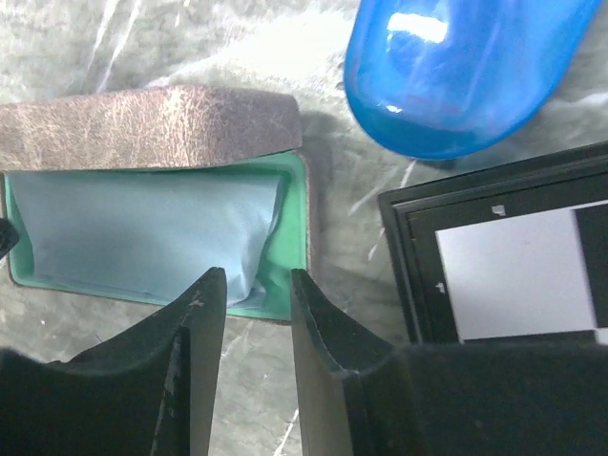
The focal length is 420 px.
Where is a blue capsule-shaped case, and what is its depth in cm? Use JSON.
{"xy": [460, 75], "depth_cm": 10.6}
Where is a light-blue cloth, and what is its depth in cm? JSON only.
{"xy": [145, 231], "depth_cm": 18.0}
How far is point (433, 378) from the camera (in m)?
0.032
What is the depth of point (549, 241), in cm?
11.8
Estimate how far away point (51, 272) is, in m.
0.202
